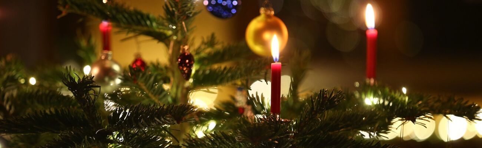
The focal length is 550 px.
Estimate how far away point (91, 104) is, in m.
0.63
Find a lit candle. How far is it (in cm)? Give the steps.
Location: (276, 78)
Opposite edges: (276, 34), (276, 113)
Size in pixels = 113 - 34 = 79 px
Physical size ≈ 9.4 cm
Distance from the camera = focal length × physical size / size in pixels = 550 × 9.4 / 79 = 65.4 cm
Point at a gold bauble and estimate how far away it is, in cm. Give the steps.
Location: (265, 32)
Opposite edges: (257, 54), (272, 9)
Size in pixels = √((272 - 257)² + (54 - 9)²) = 47 px
Physical size ≈ 7.8 cm
Distance from the camera = focal length × physical size / size in pixels = 550 × 7.8 / 47 = 91.3 cm
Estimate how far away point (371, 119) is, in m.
0.68
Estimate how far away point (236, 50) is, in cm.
91.3
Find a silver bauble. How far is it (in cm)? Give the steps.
Location: (106, 72)
Opposite edges: (104, 50), (109, 91)
Size in pixels = √((109 - 104)² + (91 - 50)²) = 41 px
Physical size ≈ 7.0 cm
Distance from the camera = focal length × physical size / size in pixels = 550 × 7.0 / 41 = 93.9 cm
